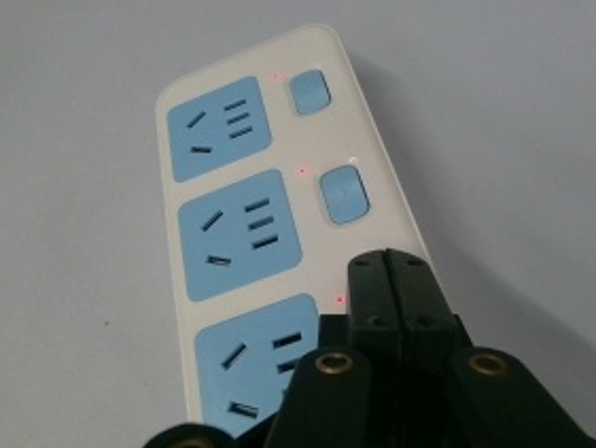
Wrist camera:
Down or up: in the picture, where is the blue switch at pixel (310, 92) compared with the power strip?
up

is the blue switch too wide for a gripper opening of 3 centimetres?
no

